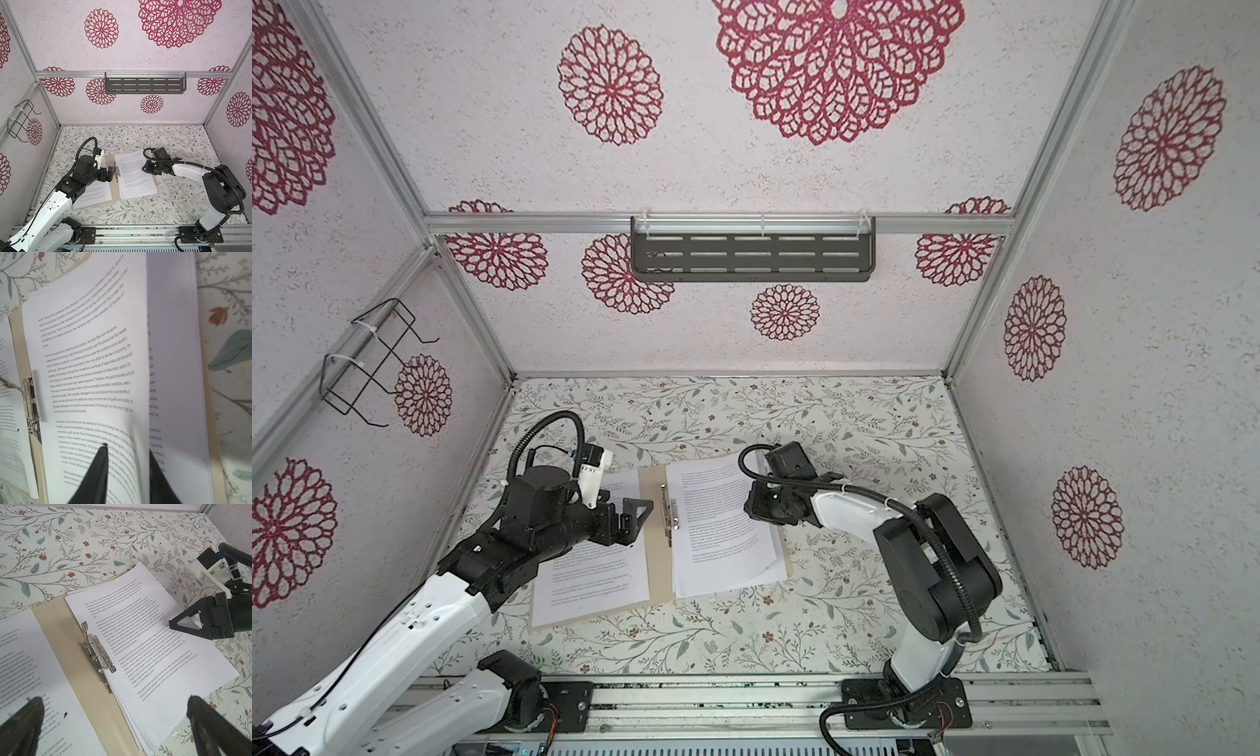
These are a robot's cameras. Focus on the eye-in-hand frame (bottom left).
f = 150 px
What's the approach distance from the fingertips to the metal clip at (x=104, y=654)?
15.3 cm.
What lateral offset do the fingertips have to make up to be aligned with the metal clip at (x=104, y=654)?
2.1 cm left.
